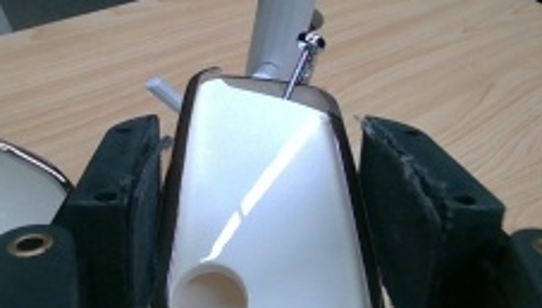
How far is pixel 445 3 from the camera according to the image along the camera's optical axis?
0.528m

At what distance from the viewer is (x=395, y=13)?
1.652 ft

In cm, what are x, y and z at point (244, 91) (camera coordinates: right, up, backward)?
(-0.7, 1.5, -12.4)

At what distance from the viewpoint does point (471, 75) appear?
17.83 inches

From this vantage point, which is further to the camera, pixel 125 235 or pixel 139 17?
pixel 139 17

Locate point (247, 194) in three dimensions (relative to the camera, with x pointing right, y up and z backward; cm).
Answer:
(-0.5, -0.8, -9.8)

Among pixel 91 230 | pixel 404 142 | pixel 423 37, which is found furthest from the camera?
pixel 423 37

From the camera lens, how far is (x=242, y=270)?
0.285 feet

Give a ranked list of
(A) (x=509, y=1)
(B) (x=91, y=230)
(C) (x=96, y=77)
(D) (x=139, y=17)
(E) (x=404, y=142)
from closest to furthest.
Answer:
1. (B) (x=91, y=230)
2. (E) (x=404, y=142)
3. (C) (x=96, y=77)
4. (D) (x=139, y=17)
5. (A) (x=509, y=1)

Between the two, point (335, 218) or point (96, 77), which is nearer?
point (335, 218)

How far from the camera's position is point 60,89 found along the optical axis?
0.365m

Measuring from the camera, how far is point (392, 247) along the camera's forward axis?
0.299 feet

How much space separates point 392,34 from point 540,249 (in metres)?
0.431

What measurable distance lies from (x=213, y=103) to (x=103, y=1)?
1619mm

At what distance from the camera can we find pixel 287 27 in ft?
0.617

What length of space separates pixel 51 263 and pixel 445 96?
1.328ft

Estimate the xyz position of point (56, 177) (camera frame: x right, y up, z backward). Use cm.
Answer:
(-8.9, -1.0, -20.7)

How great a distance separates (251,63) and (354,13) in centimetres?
31.9

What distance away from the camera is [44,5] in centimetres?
151.7

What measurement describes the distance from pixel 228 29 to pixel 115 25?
3.80 inches

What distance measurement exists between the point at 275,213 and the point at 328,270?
0.045ft

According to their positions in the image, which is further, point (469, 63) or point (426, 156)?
point (469, 63)

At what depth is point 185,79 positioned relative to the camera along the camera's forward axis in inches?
15.45
